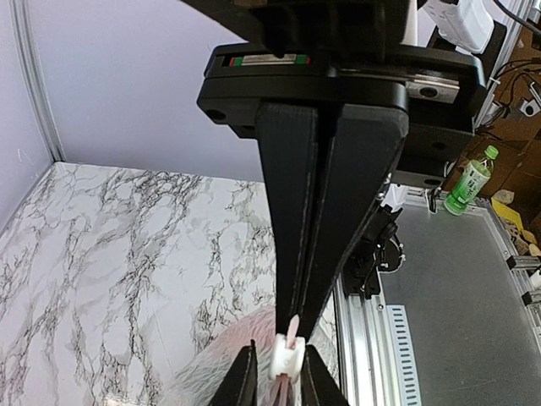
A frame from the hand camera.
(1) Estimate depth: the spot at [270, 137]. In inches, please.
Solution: It's about 3.2 inches away.
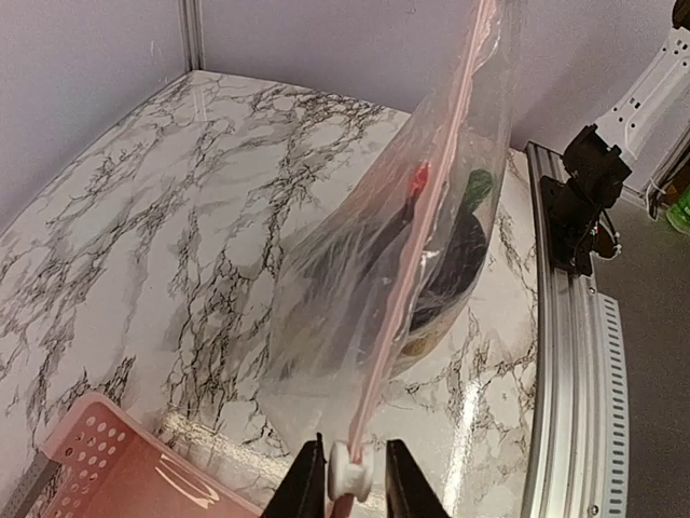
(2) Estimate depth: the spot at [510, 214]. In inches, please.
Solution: It's about 19.0 inches away.
